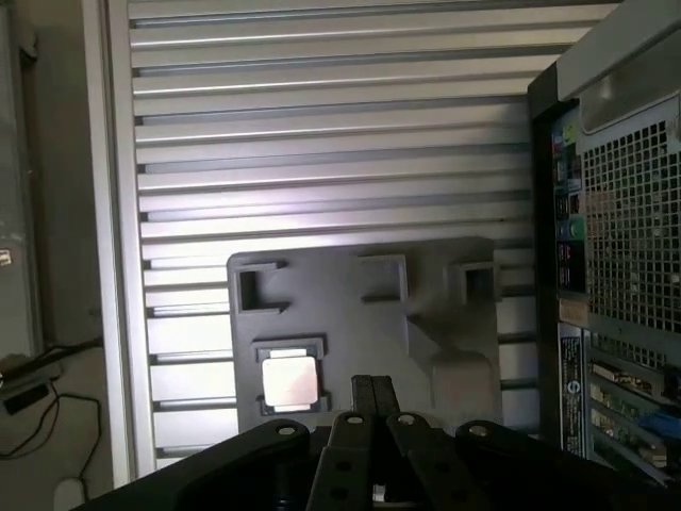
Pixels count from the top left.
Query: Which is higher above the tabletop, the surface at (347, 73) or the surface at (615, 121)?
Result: surface at (615, 121)
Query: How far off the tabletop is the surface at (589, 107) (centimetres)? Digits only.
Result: 6.9
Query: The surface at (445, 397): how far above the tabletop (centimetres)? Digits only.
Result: 14.3
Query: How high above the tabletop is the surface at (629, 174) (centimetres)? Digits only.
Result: 10.4
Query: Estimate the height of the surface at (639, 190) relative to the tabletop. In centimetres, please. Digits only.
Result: 11.0
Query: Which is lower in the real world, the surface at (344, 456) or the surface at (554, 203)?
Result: surface at (554, 203)
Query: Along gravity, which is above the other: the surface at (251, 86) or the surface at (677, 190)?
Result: surface at (677, 190)
